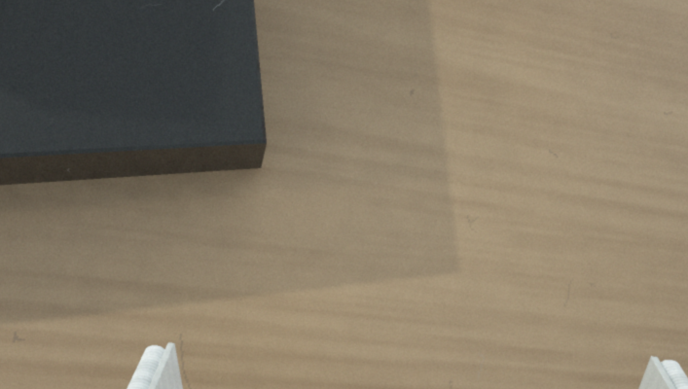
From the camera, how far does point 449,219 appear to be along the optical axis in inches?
7.44

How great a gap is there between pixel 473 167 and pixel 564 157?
0.035 m

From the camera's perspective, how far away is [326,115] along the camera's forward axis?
0.609 ft

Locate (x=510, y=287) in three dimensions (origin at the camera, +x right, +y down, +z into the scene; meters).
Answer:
(0.056, 0.031, 0.190)

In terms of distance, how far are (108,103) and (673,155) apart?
189mm

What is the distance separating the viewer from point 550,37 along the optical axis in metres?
0.204

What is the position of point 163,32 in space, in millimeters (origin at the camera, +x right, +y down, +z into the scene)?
(-43, -38, 140)

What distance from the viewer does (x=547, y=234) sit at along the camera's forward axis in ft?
0.638

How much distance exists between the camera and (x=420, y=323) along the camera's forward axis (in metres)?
0.183

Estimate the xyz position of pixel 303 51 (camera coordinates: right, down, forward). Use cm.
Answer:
(-1.3, -4.6, 18.7)

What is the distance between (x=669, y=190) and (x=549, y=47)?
68 millimetres

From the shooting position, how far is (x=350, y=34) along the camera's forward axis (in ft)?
0.625

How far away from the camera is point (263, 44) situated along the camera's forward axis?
18.5 cm

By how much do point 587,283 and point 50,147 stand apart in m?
0.167

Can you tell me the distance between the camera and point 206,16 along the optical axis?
0.142 m

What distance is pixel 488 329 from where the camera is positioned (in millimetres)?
187
